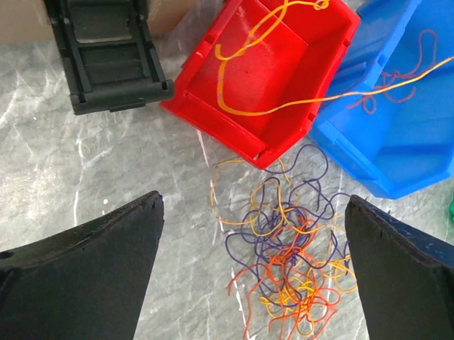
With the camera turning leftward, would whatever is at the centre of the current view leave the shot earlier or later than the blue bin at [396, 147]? Later
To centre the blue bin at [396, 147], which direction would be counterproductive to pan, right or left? Left
